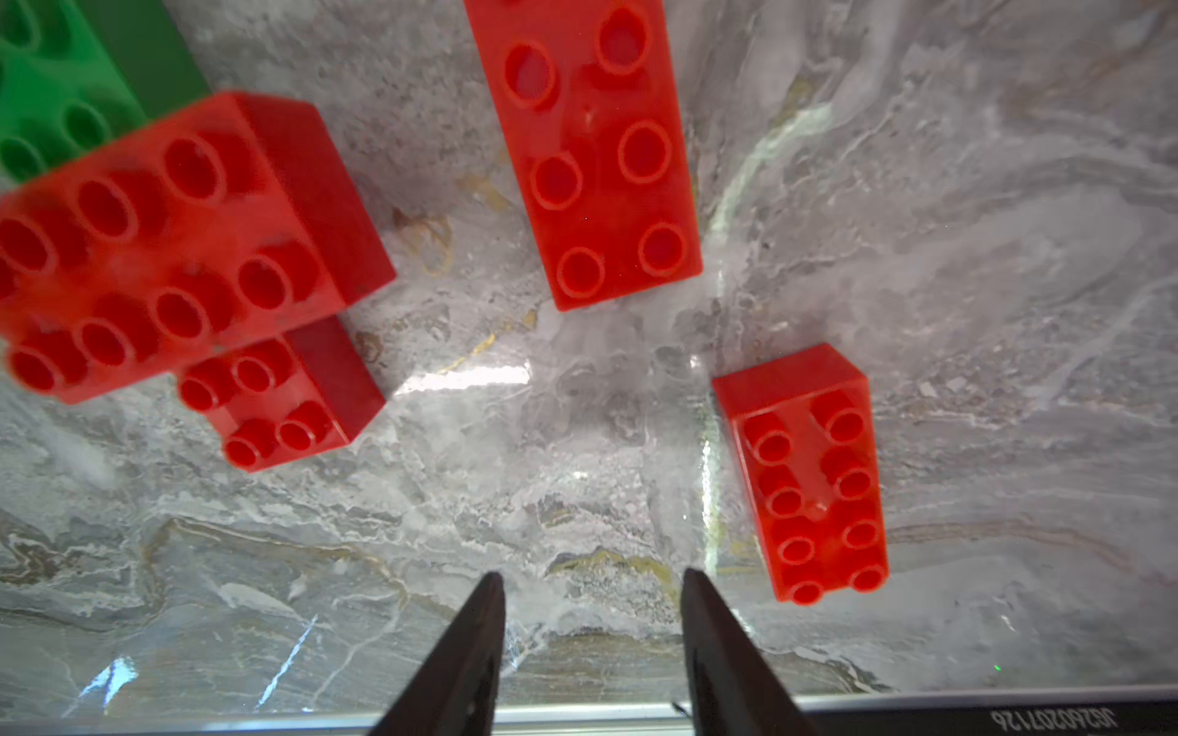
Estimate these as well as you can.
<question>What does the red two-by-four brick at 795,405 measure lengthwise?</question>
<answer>2.4 inches.</answer>
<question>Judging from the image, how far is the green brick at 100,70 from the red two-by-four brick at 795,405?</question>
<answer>5.8 inches.</answer>
